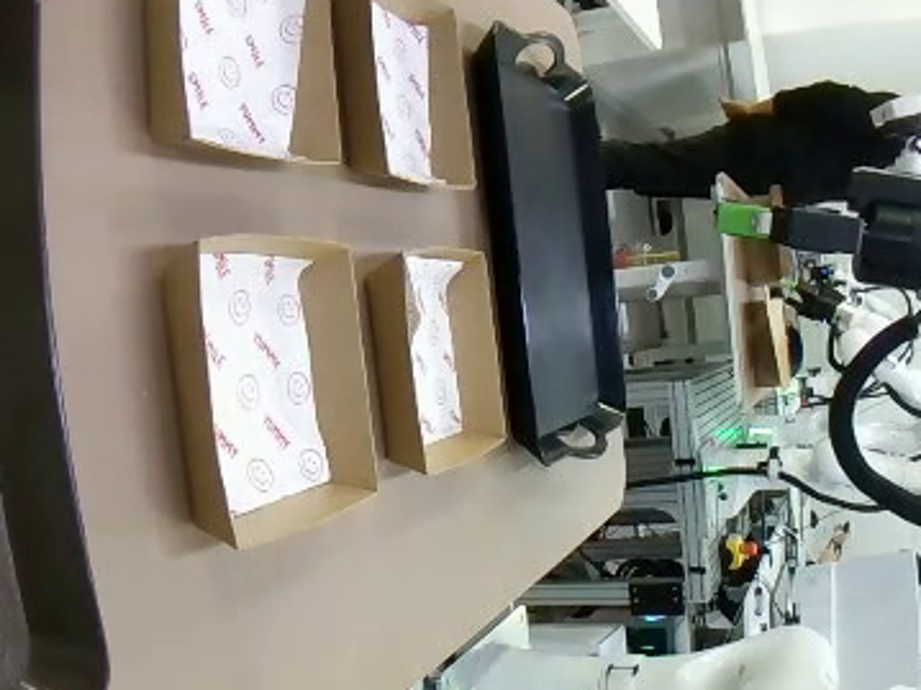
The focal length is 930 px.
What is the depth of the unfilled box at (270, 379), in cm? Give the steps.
Real span ≈ 15.5 cm
Opposite edges: (253, 235), (290, 533)
Span in pixels = √((290 - 253)² + (533 - 235)²) = 300 px
Distance = focal length · real span / span in pixels = 930 · 15.5 / 300 = 48.0 cm
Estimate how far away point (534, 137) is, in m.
0.877
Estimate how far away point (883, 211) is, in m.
0.640
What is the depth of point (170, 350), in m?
0.413
